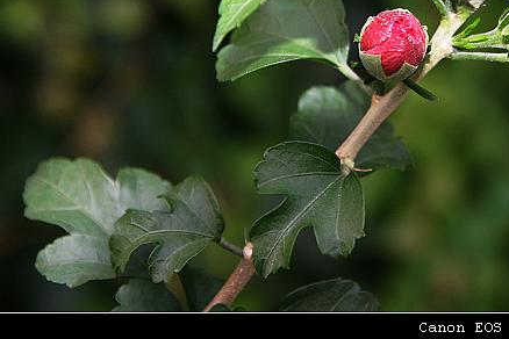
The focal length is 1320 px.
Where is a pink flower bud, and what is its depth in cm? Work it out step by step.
Position in the image: (392, 44)
Edge pixels: (379, 79), (407, 11)
Size in the image = sqrt((407 - 379)**2 + (79 - 11)**2) = 74 px
Actual size ~ 1.7 cm
Depth = focal length * actual size / size in the image = 1320 * 1.7 / 74 = 30.3 cm
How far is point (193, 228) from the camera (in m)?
0.32
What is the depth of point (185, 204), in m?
0.32
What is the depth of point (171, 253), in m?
0.31
